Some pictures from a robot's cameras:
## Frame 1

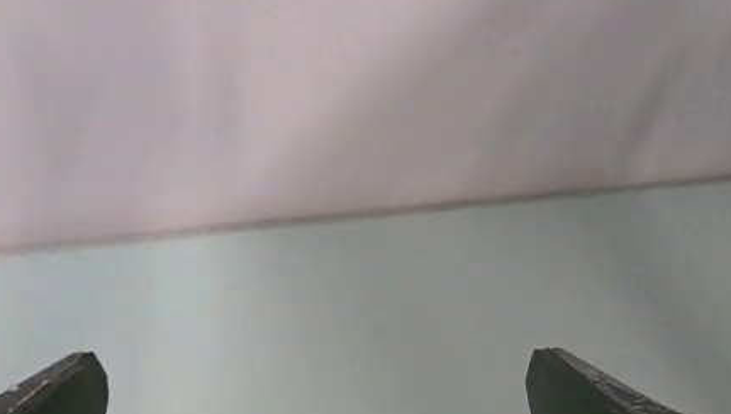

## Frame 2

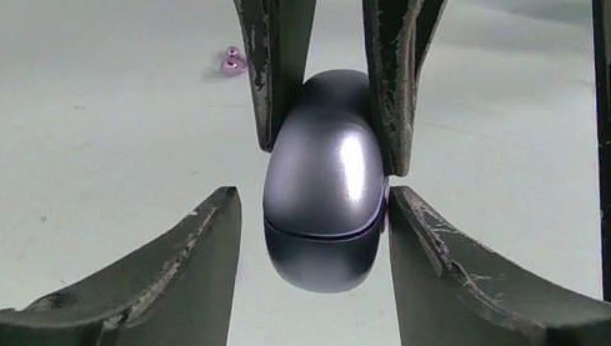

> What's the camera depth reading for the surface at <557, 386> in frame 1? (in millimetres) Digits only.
131
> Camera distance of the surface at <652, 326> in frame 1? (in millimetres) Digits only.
663
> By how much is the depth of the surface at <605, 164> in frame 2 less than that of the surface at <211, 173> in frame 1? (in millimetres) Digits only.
166
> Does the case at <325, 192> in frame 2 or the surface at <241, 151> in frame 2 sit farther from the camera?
surface at <241, 151> in frame 2
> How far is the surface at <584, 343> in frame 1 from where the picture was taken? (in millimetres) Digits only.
639
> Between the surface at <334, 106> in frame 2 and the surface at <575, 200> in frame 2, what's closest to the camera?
surface at <334, 106> in frame 2
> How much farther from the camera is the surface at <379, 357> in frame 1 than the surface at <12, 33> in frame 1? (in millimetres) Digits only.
103
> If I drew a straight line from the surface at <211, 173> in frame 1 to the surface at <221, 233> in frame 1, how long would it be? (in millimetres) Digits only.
68
